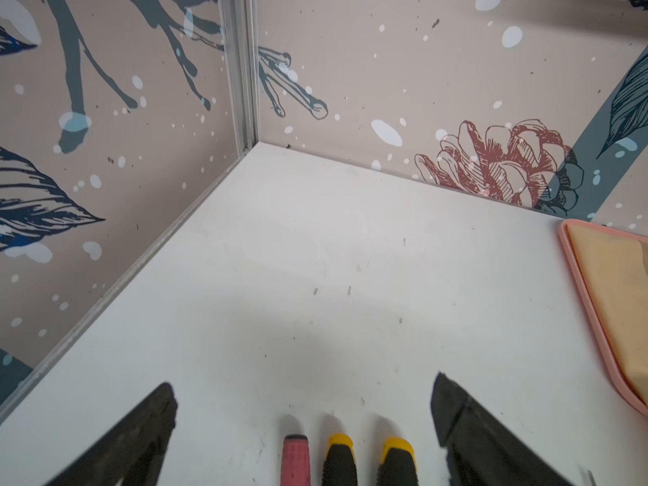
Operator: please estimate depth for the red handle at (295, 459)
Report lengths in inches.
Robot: Roughly 7.8 in from the viewpoint.
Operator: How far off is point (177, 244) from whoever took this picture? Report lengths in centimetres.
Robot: Approximately 33.5 cm.
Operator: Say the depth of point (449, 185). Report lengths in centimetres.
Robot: Looks like 53.0 cm.
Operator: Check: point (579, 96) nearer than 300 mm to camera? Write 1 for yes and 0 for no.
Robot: 0
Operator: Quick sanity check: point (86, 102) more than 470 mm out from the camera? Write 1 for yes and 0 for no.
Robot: 0
